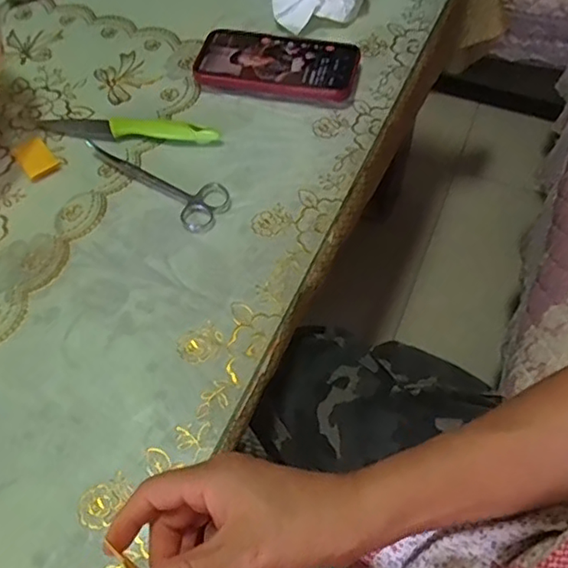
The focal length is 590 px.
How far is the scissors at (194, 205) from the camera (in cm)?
55.3
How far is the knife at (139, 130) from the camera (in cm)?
58.0
